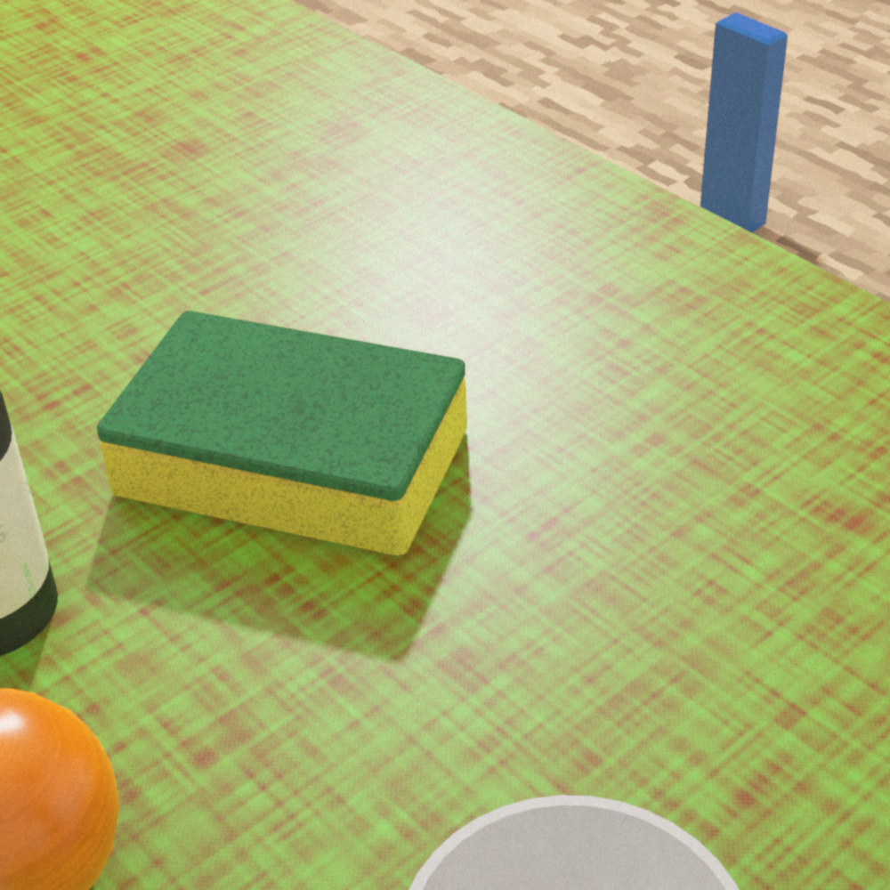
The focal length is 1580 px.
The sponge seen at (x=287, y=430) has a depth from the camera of 498 mm.
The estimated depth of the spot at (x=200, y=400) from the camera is 511 mm.
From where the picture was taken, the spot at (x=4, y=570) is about 454 mm away.
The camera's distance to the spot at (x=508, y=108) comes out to 2040 mm.
